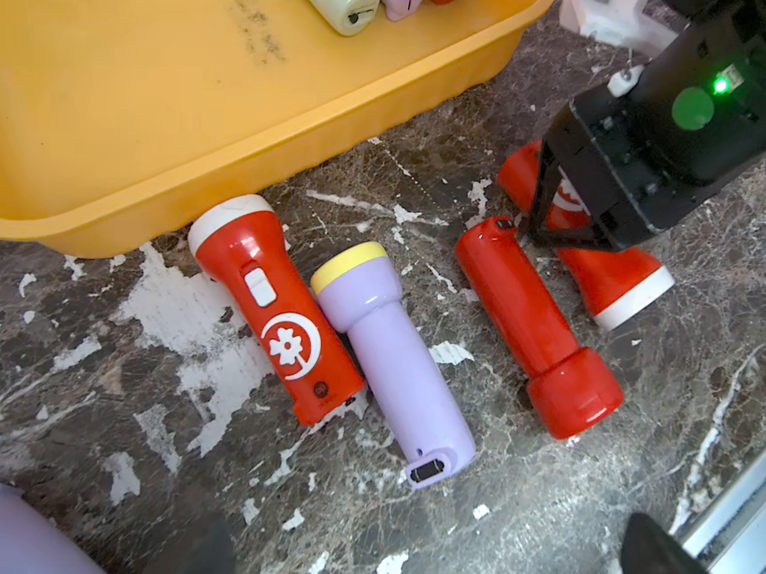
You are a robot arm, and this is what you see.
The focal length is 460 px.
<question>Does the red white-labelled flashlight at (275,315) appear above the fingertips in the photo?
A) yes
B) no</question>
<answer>A</answer>
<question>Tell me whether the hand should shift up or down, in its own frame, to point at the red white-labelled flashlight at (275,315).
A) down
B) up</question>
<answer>A</answer>
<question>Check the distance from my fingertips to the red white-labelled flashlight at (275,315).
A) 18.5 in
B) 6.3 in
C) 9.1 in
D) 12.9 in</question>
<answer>B</answer>
